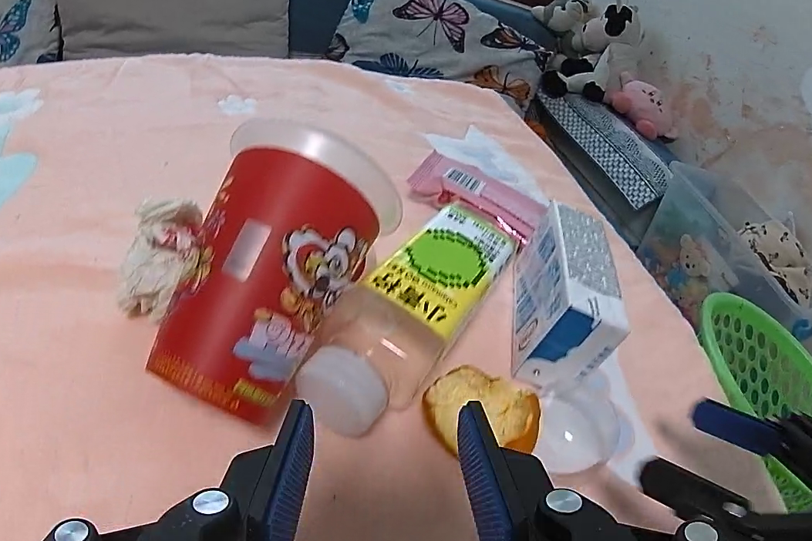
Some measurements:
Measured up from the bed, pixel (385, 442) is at 0.0 cm.
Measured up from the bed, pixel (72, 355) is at 0.0 cm.
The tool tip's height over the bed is 8.4 cm.
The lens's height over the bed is 19.9 cm.
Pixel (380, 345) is 3.6 cm above the bed.
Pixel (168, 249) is 4.2 cm above the bed.
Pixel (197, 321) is 5.9 cm above the bed.
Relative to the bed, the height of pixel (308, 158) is 10.0 cm.
